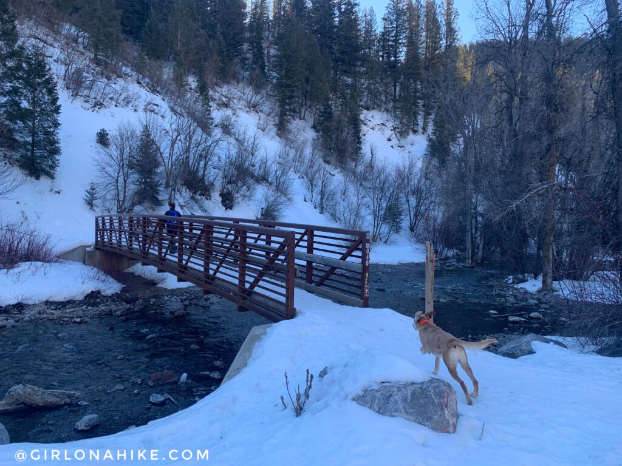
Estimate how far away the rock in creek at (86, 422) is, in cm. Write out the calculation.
Edge pixels: (74, 429), (99, 416)
True size ~ 36.0 cm
Apparent size = sqrt((99 - 74)**2 + (429 - 416)**2) = 28 px
Focal length ~ 430 px
Depth = focal length * true size / apparent size = 430 * 36.0 / 28 = 552.9 cm
